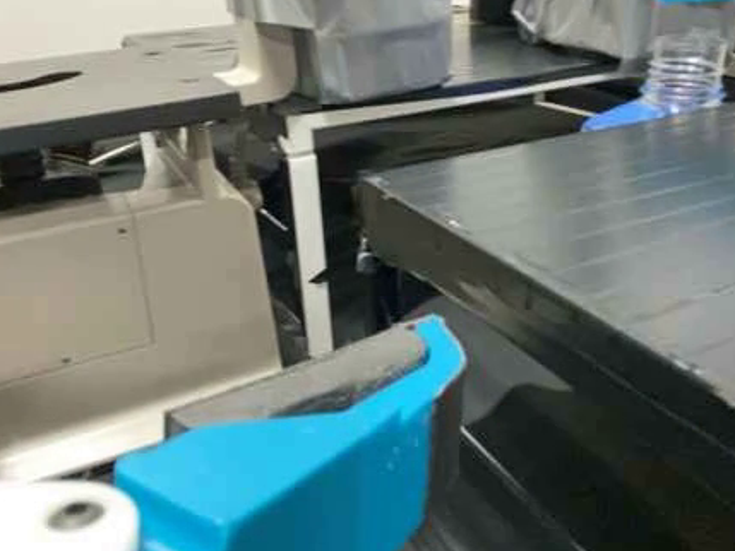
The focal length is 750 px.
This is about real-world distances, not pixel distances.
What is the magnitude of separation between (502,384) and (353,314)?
0.426 ft

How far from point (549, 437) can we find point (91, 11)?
78.3 cm

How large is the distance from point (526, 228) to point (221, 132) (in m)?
0.249

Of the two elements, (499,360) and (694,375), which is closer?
(694,375)

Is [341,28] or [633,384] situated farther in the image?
[341,28]

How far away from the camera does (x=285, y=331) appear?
47.0 centimetres

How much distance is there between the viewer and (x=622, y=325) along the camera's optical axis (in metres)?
0.176

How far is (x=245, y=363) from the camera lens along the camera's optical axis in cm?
41.8

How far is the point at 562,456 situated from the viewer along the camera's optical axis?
345 millimetres

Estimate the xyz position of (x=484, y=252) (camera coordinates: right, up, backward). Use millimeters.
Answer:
(34, 7, -222)

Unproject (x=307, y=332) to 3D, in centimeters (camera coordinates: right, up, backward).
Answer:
(-3.6, -3.4, -44.7)

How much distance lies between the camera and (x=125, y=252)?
37.0cm

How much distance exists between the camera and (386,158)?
31.02 inches

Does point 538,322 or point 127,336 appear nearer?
point 538,322

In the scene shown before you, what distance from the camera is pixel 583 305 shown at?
187 millimetres

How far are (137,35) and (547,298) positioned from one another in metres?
0.767

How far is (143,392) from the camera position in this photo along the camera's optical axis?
0.398 meters
